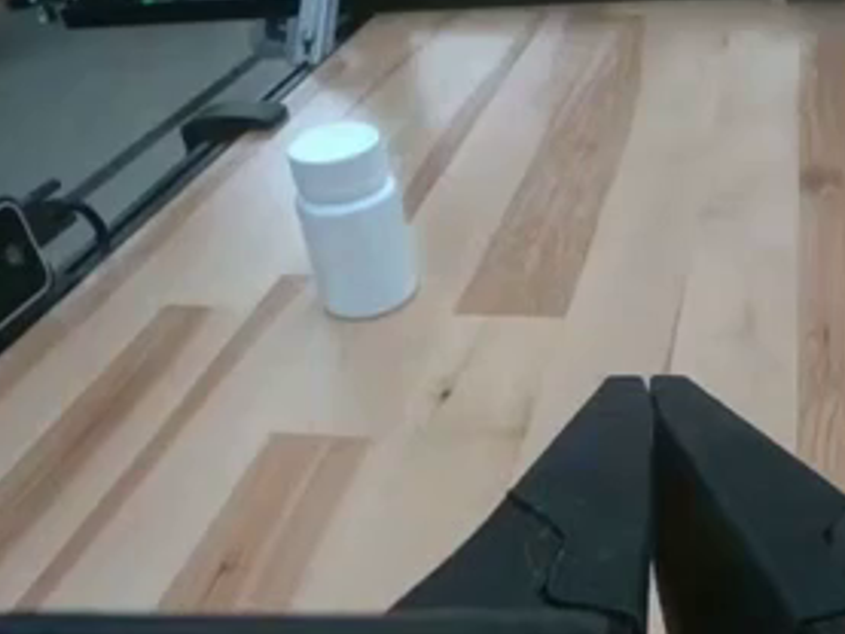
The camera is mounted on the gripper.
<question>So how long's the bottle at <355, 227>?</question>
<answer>approx. 3.0 inches</answer>
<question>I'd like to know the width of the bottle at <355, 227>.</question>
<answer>approx. 1.5 inches</answer>
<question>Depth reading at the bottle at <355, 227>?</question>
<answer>approx. 15.0 inches</answer>
